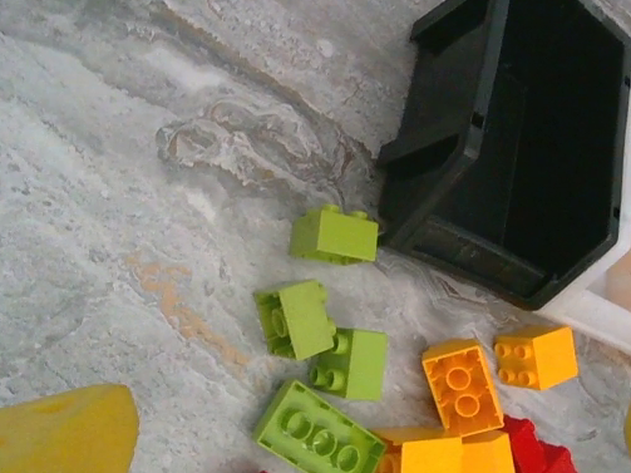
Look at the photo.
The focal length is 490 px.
If the image were flipped vertically, which would be further left, the green lego at column 301, row 428 or the orange studs-up brick at column 536, row 355?
1: the orange studs-up brick
2: the green lego
2
Turning the picture a quarter turn clockwise, is the green lego at column 301, row 428 then below or above the orange studs-up brick at column 536, row 355?
1: above
2: below
1
